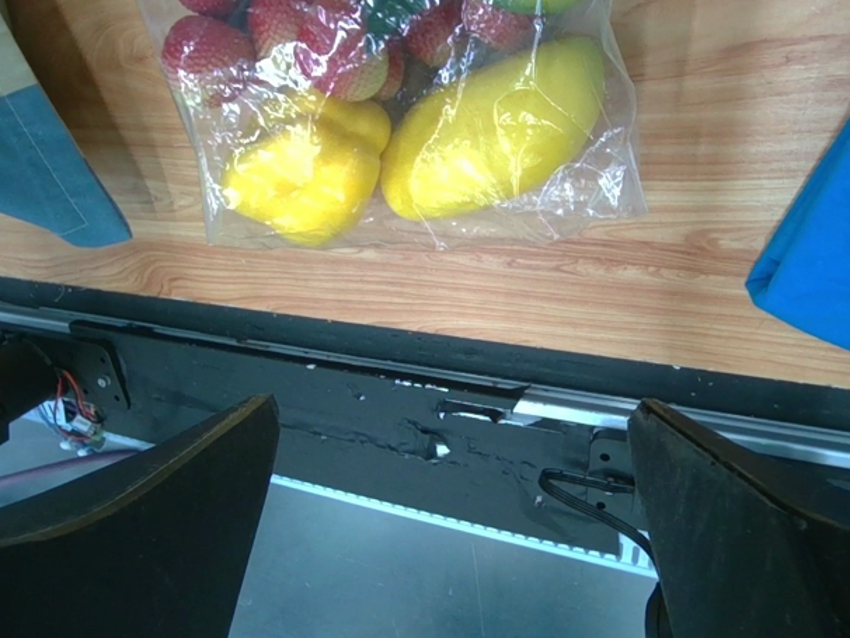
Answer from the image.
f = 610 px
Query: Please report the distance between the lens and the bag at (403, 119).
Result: 0.262 m.
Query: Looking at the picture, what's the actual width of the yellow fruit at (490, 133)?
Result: 0.053 m.
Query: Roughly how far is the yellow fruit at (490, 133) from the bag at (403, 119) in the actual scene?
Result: 0.040 m.
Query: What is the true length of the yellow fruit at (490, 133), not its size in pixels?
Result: 0.106 m.
